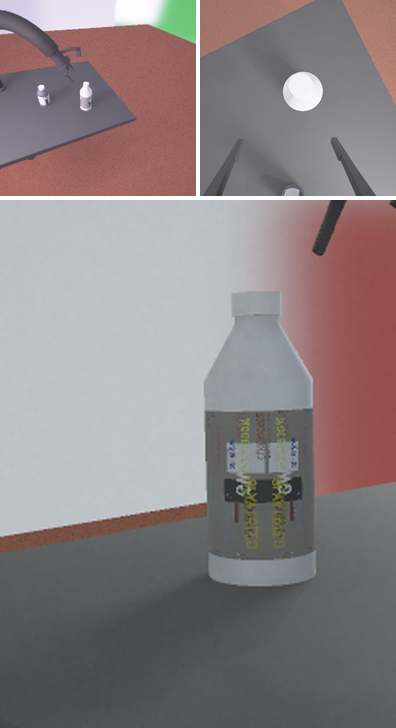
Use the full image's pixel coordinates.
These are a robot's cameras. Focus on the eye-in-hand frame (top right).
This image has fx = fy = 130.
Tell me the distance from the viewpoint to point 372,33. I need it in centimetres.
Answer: 120.8
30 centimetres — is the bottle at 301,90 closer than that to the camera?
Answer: yes
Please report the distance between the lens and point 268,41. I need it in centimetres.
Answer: 34.8
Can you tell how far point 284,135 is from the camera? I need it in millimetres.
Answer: 320
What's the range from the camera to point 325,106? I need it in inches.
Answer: 12.6
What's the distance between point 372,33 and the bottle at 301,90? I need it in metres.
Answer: 1.355
